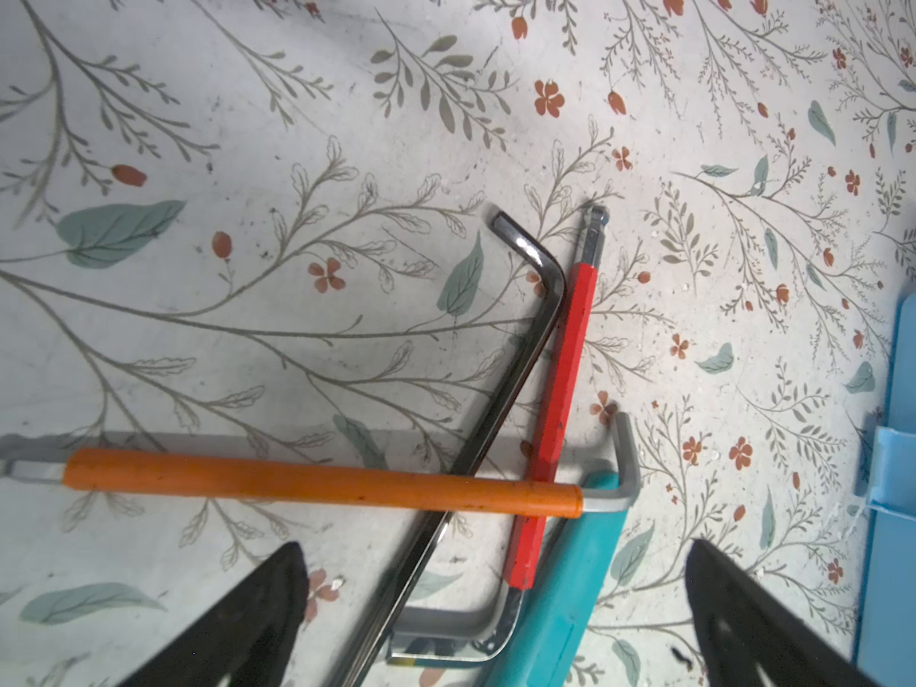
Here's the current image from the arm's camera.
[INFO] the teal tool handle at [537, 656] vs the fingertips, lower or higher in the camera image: lower
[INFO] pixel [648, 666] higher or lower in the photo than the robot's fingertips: lower
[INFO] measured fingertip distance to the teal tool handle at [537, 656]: 8.5 cm
